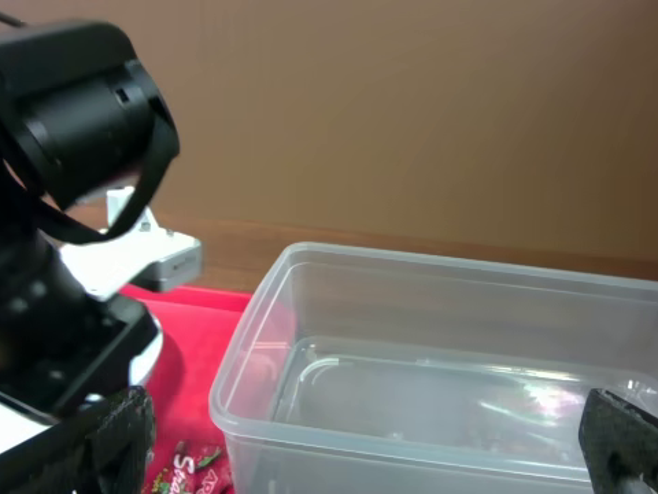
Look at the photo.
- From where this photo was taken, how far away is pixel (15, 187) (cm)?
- The depth is 18.5 cm.
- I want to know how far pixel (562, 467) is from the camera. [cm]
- 18.0 cm from the camera.
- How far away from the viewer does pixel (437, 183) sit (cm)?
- 58.0 cm or so.
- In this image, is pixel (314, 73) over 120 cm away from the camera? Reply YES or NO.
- NO.
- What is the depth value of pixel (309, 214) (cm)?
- The camera is 62.2 cm from pixel (309, 214).
